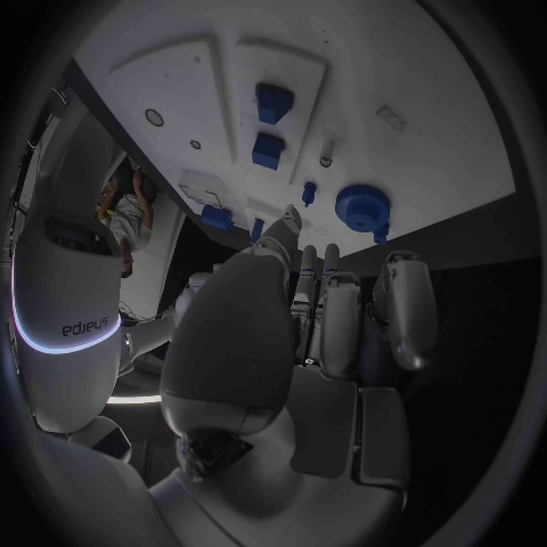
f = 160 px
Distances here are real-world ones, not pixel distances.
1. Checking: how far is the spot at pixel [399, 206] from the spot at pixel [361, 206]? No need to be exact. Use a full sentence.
The estimated distance from the spot at pixel [361, 206] to the spot at pixel [399, 206] is 5 centimetres.
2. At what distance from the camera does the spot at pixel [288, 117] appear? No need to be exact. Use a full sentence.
The photo places the spot at pixel [288, 117] at a depth of 9 centimetres.
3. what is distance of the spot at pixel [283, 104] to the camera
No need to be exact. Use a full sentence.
Measured from the camera, the spot at pixel [283, 104] is 7 centimetres away.
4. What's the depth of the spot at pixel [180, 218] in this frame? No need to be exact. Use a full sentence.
Measured from the camera, the spot at pixel [180, 218] is 140 centimetres away.
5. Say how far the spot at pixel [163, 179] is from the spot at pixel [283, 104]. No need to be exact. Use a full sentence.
From the spot at pixel [163, 179] to the spot at pixel [283, 104] it is 30 centimetres.
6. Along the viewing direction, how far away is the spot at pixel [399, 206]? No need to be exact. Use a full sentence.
The range from the camera to the spot at pixel [399, 206] is 13 centimetres.
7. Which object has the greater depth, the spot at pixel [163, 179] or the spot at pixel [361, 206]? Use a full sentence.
Checking the spot at pixel [163, 179] against the spot at pixel [361, 206], the farther from the camera turns out to be the spot at pixel [163, 179].
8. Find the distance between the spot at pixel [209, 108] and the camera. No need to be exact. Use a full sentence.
In camera coordinates, the spot at pixel [209, 108] has a depth of 9 centimetres.
